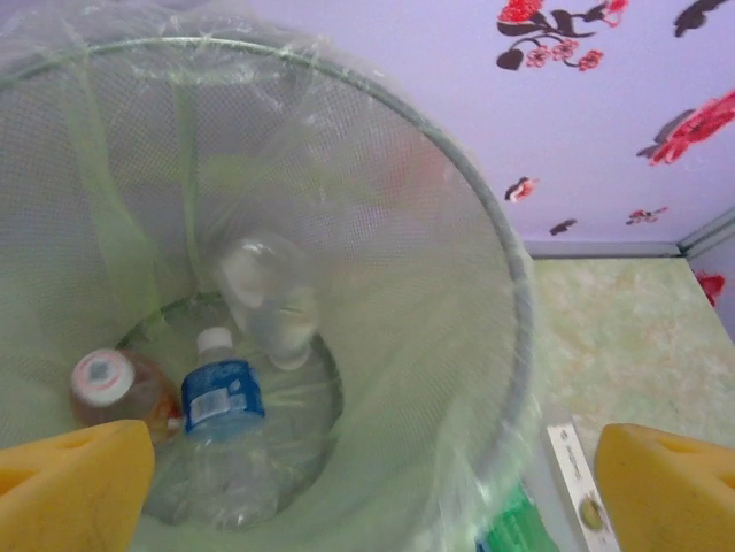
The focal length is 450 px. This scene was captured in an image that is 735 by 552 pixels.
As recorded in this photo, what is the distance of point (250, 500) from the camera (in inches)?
14.94

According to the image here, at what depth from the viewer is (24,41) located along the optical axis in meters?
0.19

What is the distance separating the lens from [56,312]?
28.2 cm

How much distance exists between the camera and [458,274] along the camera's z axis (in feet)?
0.83

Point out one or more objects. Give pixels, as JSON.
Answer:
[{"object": "blue-labelled bottle", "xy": [224, 397]}]

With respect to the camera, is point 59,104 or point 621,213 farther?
point 621,213

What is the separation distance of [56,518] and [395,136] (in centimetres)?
24.3

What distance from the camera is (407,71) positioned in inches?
14.41

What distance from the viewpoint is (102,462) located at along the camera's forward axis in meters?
0.08

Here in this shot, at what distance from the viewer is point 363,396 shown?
370 mm

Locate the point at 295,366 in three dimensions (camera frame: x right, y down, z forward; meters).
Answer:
(-0.072, 0.090, 0.449)

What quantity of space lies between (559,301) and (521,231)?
111 mm

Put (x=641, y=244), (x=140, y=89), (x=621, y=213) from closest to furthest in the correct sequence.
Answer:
(x=140, y=89), (x=621, y=213), (x=641, y=244)

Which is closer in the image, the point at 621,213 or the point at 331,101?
the point at 331,101

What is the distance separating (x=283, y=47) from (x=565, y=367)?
19.45 inches

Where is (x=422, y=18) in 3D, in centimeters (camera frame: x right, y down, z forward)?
(4.0, -18.8, 32.9)

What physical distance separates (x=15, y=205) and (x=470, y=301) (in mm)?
231

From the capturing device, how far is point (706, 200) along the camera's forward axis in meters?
0.67
